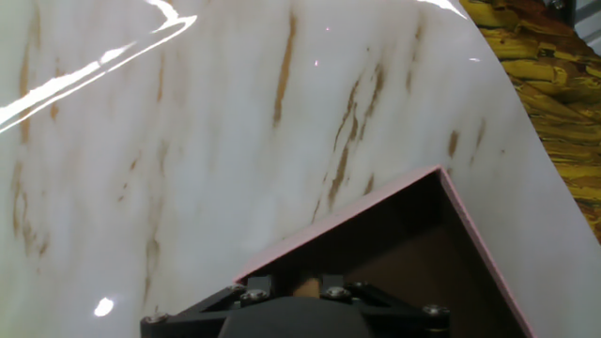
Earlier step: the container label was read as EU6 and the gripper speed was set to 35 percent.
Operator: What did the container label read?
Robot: The container label read EU6.
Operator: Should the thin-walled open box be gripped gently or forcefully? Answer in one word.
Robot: Gently
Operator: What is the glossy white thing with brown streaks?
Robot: A marble-patterned tabletop
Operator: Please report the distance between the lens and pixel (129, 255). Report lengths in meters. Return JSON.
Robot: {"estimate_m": 0.328}
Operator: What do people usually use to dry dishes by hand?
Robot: A dish towel
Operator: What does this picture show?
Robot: A gripper is over an open pink box with a dark inside, on a shiny white marble-patterned tabletop with a yellow straw-like item at the upper right.
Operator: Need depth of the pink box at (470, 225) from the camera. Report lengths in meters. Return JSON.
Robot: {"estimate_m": 0.252}
